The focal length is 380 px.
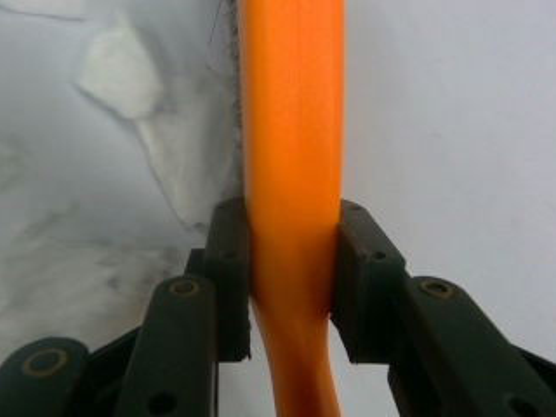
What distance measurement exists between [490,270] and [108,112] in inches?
7.33

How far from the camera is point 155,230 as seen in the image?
0.145 m

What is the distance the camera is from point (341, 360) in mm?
167

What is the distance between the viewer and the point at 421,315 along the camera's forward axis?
0.066 metres

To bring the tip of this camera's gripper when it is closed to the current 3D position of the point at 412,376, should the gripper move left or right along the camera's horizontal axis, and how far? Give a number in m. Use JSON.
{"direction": "right", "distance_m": 0.023}

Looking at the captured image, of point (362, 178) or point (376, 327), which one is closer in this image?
point (376, 327)

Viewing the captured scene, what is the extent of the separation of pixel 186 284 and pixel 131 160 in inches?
3.44

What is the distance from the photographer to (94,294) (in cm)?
13.6

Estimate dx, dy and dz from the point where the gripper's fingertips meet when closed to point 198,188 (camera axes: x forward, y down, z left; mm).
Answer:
(34, -14, 32)

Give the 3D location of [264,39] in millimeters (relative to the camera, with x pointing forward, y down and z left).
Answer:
(79, -36, 3)

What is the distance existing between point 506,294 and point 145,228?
6.79 inches

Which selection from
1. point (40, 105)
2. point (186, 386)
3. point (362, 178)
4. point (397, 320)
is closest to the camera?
point (186, 386)

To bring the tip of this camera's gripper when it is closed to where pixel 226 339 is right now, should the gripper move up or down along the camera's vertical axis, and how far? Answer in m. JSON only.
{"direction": "down", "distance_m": 0.021}

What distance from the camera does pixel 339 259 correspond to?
0.293 ft

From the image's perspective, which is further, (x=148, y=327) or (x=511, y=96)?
(x=511, y=96)

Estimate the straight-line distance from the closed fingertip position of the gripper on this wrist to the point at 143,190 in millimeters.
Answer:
64

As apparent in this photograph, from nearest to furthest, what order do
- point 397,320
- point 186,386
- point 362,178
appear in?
point 186,386, point 397,320, point 362,178

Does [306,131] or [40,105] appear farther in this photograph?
[40,105]

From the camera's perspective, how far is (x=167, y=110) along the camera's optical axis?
14.3 cm

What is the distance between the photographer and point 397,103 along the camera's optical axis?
6.90 inches

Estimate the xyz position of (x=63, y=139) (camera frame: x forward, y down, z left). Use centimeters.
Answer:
(13.7, -2.6, 8.1)

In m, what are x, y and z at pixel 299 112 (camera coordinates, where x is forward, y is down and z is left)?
(0.083, -0.021, -0.005)

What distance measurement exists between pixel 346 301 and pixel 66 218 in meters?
0.108

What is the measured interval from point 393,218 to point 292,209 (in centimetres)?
10.0

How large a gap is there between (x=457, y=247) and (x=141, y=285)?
0.470 feet

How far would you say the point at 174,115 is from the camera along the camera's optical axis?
14.4 cm

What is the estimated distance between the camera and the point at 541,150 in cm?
19.7
